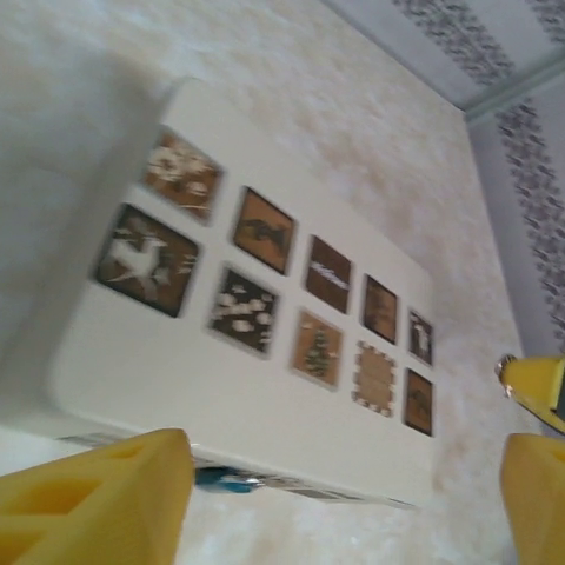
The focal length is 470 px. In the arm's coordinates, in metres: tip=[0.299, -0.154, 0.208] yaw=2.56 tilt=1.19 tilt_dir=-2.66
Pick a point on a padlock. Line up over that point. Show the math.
Padlock: at (225, 479)
Spot straight below the gripper: (10, 491)
Error right in the picture ≈ 0.087 m
Error up in the picture ≈ 0.010 m
Picture right, in the arm's axes = (cos(yaw), sin(yaw)) = (cos(2.56), sin(2.56)) = (-0.836, 0.549)
Picture up, in the arm's axes = (-sin(yaw), cos(yaw)) = (-0.549, -0.836)
Move = error right · picture right + error up · picture up = 0.087 · (-0.836, 0.549) + 0.010 · (-0.549, -0.836) = (-0.078, 0.039) m
New position = tip + move = (0.299, -0.154) + (-0.078, 0.039) = (0.221, -0.115) m
Distance to move = √((-0.078)² + 0.039²) = 0.087 m
Lined up already (within 0.02 m)? 0.087 ≥ 0.02, so no
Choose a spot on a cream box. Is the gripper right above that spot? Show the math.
Cream box: at (210, 400)
Spot straight below the gripper: (10, 491)
Error right in the picture ≈ 0.038 m
Error up in the picture ≈ 0.035 m
Picture right, in the arm's axes = (cos(yaw), sin(yaw)) = (cos(2.56), sin(2.56)) = (-0.836, 0.549)
Picture up, in the arm's axes = (-sin(yaw), cos(yaw)) = (-0.549, -0.836)
Move = error right · picture right + error up · picture up = 0.038 · (-0.836, 0.549) + 0.035 · (-0.549, -0.836) = (-0.051, -0.008) m
New position = tip + move = (0.299, -0.154) + (-0.051, -0.008) = (0.248, -0.162) m
Distance to move = √((-0.051)² + (-0.008)²) = 0.052 m
Lined up (within 0.02 m)? 0.052 ≥ 0.02, so no
